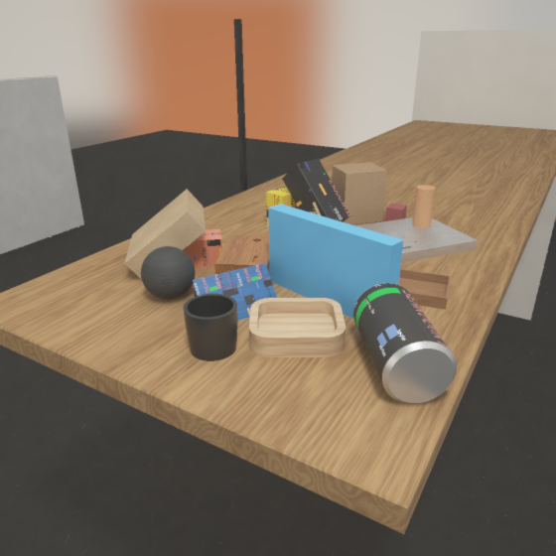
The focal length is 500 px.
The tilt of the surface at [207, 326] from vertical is 1°.
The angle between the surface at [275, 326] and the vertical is 90°.
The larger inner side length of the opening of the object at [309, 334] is 84 mm.
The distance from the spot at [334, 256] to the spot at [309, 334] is 112 mm.
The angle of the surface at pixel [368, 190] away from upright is 0°.
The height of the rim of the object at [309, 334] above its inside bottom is 16 mm.
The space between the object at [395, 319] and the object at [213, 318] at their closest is 124 mm.
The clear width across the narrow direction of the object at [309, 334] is 69 mm.
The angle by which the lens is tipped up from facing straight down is 65°.
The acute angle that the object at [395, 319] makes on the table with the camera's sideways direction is 85°.
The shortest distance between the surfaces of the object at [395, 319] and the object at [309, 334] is 11 mm.
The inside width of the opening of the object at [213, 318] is 47 mm.
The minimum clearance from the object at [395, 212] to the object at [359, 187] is 6 mm.
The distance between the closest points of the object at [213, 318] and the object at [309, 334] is 12 mm.
